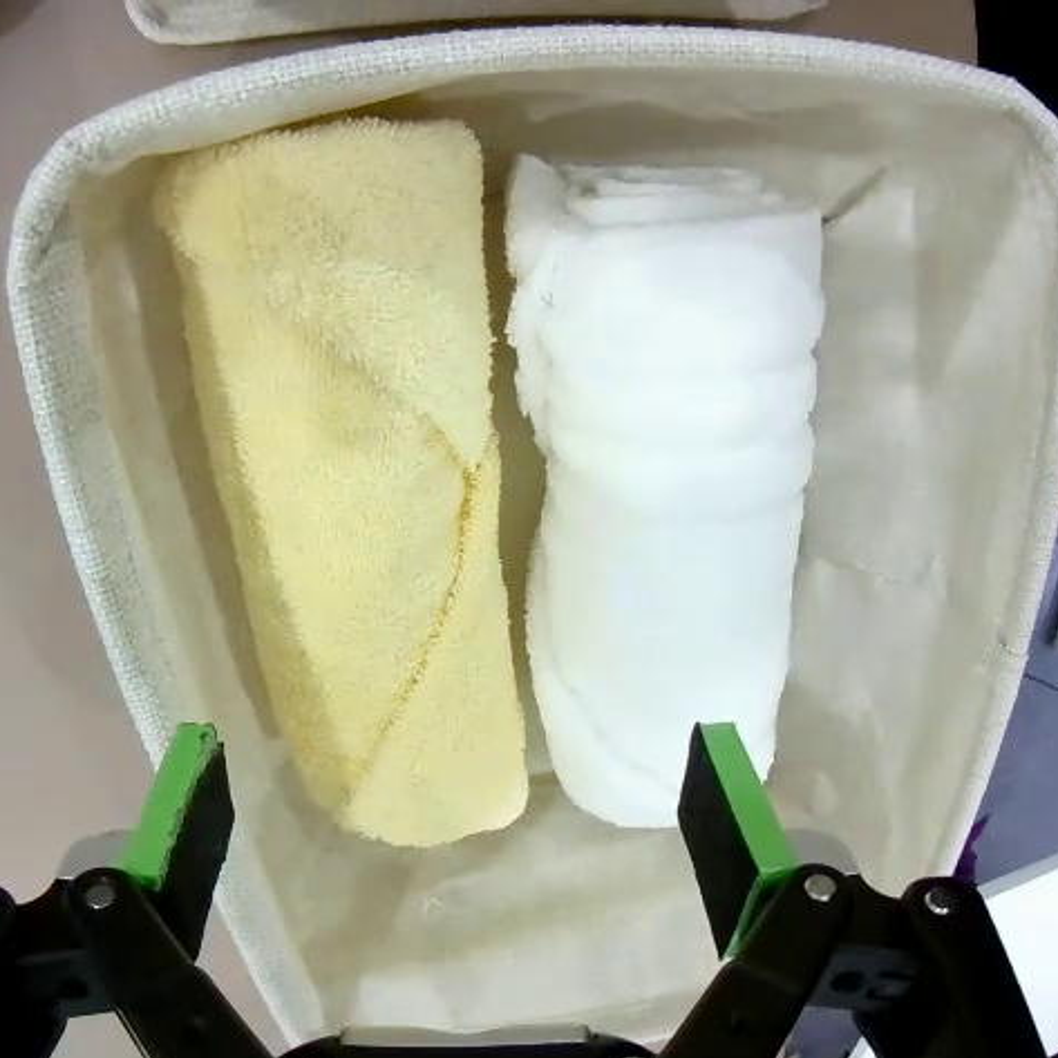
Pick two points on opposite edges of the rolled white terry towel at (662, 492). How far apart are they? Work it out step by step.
True span ≈ 7.0 cm
Edges: (546, 492), (806, 492)
Apparent span = 806 - 546 = 260 px
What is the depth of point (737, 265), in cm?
16.9
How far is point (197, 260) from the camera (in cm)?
16.2
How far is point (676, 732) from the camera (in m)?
0.24
